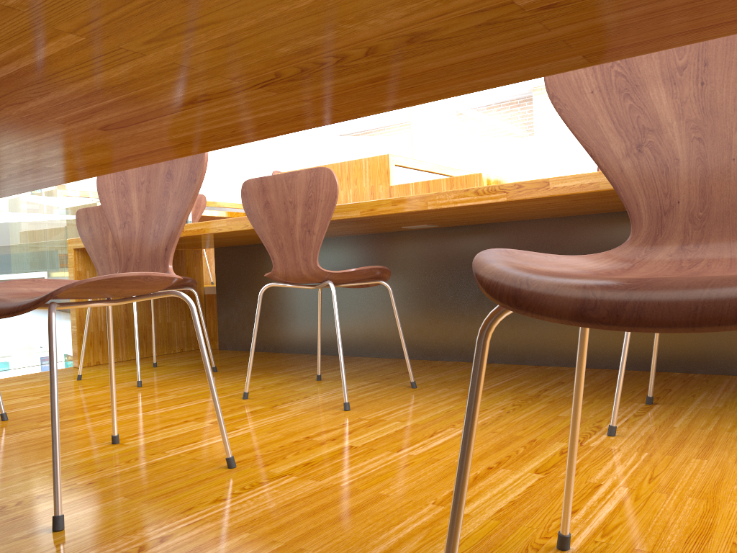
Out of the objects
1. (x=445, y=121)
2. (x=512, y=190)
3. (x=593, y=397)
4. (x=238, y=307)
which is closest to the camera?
(x=512, y=190)

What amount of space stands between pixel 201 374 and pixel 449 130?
382 centimetres

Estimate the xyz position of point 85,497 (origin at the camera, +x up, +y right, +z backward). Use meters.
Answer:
(-0.40, -0.51, -1.16)

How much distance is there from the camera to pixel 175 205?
1.34 m

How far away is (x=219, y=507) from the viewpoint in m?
1.07

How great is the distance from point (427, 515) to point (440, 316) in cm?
169

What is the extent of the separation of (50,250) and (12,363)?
0.53 metres

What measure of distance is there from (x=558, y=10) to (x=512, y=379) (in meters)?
1.85

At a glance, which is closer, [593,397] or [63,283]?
[63,283]

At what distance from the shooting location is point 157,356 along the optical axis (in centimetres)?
332

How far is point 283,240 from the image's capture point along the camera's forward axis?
1938 millimetres

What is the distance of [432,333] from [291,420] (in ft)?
3.66

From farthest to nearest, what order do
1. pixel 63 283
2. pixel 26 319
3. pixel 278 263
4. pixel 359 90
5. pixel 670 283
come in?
pixel 26 319 → pixel 278 263 → pixel 63 283 → pixel 359 90 → pixel 670 283

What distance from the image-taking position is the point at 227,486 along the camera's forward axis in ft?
3.88

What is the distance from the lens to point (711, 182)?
0.71 m

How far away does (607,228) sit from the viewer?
226 centimetres

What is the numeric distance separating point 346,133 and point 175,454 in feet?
25.7

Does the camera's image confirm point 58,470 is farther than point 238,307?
No

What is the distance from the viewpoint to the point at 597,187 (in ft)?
5.15

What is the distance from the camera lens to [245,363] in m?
2.86

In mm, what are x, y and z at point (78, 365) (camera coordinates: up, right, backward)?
(-415, -1351, -2977)

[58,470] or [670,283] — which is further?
[58,470]

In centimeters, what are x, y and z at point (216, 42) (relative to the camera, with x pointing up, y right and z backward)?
(17, -11, -47)
